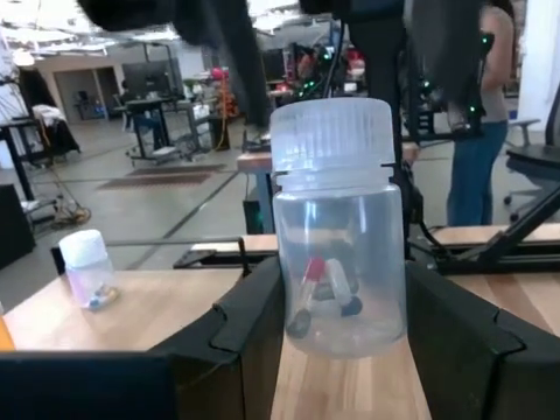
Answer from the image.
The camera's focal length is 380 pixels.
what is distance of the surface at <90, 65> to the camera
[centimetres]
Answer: 525.1 centimetres
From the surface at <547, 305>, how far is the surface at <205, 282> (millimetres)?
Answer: 438 millimetres
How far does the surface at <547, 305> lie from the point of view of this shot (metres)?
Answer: 0.463 metres
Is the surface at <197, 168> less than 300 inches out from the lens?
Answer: yes
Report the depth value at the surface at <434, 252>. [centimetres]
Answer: 58.0 centimetres
